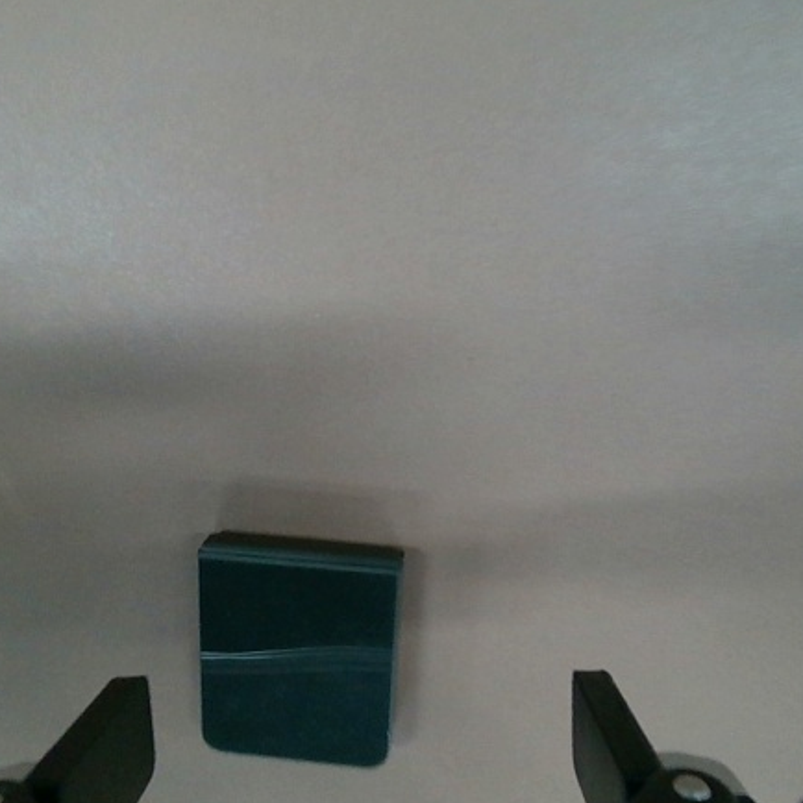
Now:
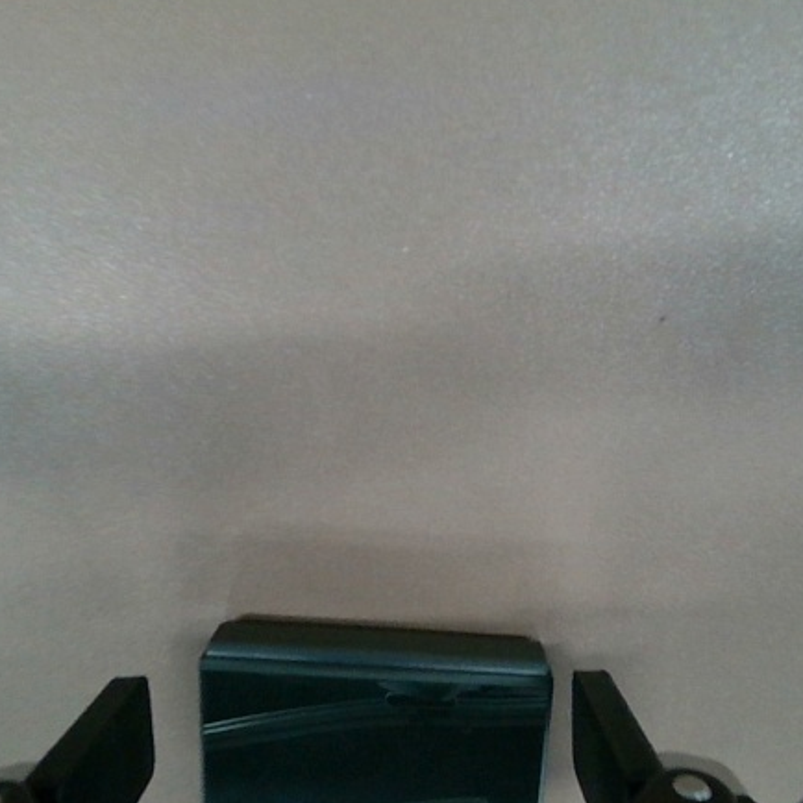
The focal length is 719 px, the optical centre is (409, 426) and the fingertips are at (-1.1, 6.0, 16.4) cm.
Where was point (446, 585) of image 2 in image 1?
[354, 516]
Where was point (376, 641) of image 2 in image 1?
[309, 547]
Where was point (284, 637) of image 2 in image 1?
[254, 543]
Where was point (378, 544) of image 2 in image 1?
[313, 490]
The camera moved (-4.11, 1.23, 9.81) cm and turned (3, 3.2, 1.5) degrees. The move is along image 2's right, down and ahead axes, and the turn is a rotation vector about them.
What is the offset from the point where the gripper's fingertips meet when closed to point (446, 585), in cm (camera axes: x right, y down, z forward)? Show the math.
In image 1: (354, 516)
Lens distortion: small
With the camera's turn undone = (354, 516) rotated by (-3, -3.2, -1.5) degrees = (316, 557)
Shift in x = 316 - 446 = -130 px
Pixels from centre = 316 - 409 = -93 px
Depth = (focal length × move right - pixels from centre × move ahead) / shift = (719 × (-4.11) - (-93) × 9.81) / (-130) = (-2955.09 - (-912.33)) / (-130) = -2042.76 / (-130) = 15.7 cm
Right of the camera = (x - centre x) × depth / focal length = (446 - 409) × 15.7 / 719 = 0.8 cm
Down from the camera = (y - centre y) × depth / focal length = (585 - 426) × 15.7 / 719 = 3.5 cm
Offset = (right, down, depth) - fingertips = (0.8, 3.5, 15.7) - (-1.1, 6.0, 16.4) = (1.9, -2.5, -0.7) cm
Between the fingers? no
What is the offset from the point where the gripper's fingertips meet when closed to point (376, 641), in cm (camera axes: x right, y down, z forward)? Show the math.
In image 1: (309, 547)
Lens distortion: small
With the camera's turn undone = (309, 547) rotated by (-3, -3.2, -1.5) degrees = (270, 591)
Shift in x = 270 - 376 = -106 px
Pixels from centre = 270 - 409 = -139 px
Depth = (focal length × move right - pixels from centre × move ahead) / shift = (719 × (-4.11) - (-139) × 9.81) / (-106) = (-2955.09 - (-1363.59)) / (-106) = -1591.5 / (-106) = 15.0 cm
Right of the camera = (x - centre x) × depth / focal length = (376 - 409) × 15.0 / 719 = -0.7 cm
Down from the camera = (y - centre y) × depth / focal length = (641 - 426) × 15.0 / 719 = 4.5 cm
Offset = (right, down, depth) - fingertips = (-0.7, 4.5, 15.0) - (-1.1, 6.0, 16.4) = (0.4, -1.5, -1.4) cm
Between the fingers? maybe
